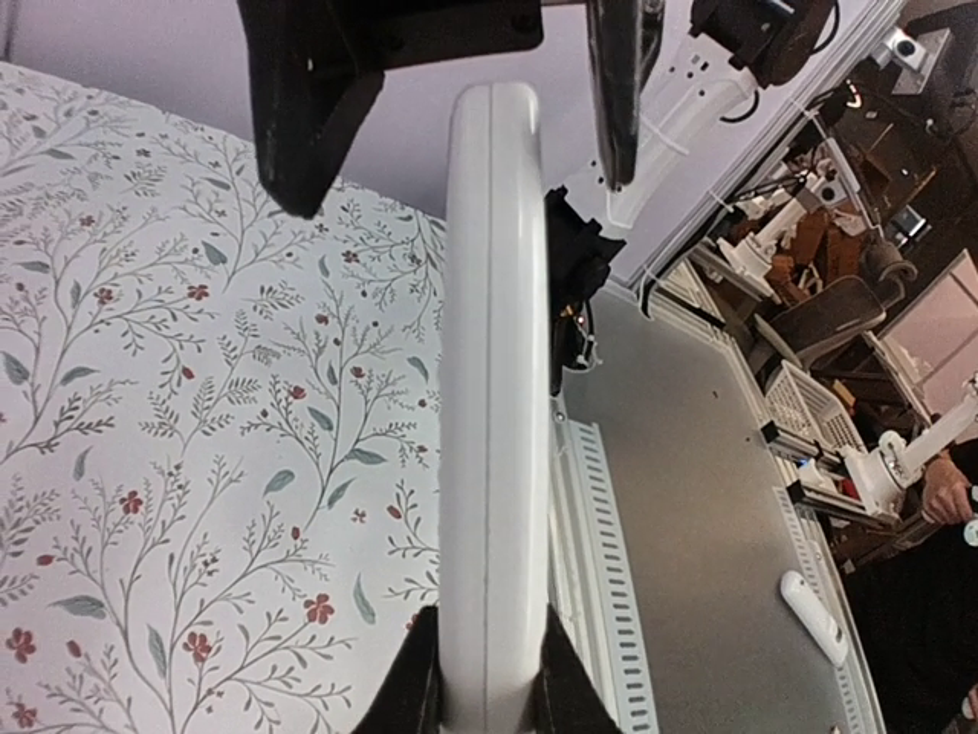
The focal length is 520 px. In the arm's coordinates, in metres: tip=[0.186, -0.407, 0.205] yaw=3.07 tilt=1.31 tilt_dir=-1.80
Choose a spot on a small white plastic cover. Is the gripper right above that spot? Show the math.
Small white plastic cover: at (494, 477)
Where the gripper would land: (287, 715)
Offset right in the picture ≈ -0.019 m (as if seen from straight overhead; perspective puts the point's pixel right of the landing spot)
Offset up in the picture ≈ 0.009 m
Picture right, in the arm's axes = (cos(yaw), sin(yaw)) = (cos(3.07), sin(3.07)) = (-0.997, 0.072)
Picture up, in the arm's axes = (-sin(yaw), cos(yaw)) = (-0.072, -0.997)
Move = offset right × picture right + offset up × picture up = -0.019 × (-0.997, 0.072) + 0.009 × (-0.072, -0.997) = (0.018, -0.010) m
Goal = tip + move = (0.186, -0.407) + (0.018, -0.010) = (0.204, -0.417) m
Distance to move = √(0.018² + (-0.010)²) = 0.021 m
Lined up (within 0.02 m)? 0.021 ≥ 0.02, so no
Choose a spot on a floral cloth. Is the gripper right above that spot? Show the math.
Floral cloth: at (219, 370)
Where the gripper would land: (287, 715)
Offset right in the picture ≈ -0.096 m
Offset up in the picture ≈ 0.204 m
Picture right, in the arm's axes = (cos(yaw), sin(yaw)) = (cos(3.07), sin(3.07)) = (-0.997, 0.072)
Picture up, in the arm's axes = (-sin(yaw), cos(yaw)) = (-0.072, -0.997)
Move = offset right × picture right + offset up × picture up = -0.096 × (-0.997, 0.072) + 0.204 × (-0.072, -0.997) = (0.081, -0.210) m
Goal = tip + move = (0.186, -0.407) + (0.081, -0.210) = (0.267, -0.617) m
Distance to move = √(0.081² + (-0.210)²) = 0.225 m
Lined up (within 0.02 m)? 0.225 ≥ 0.02, so no
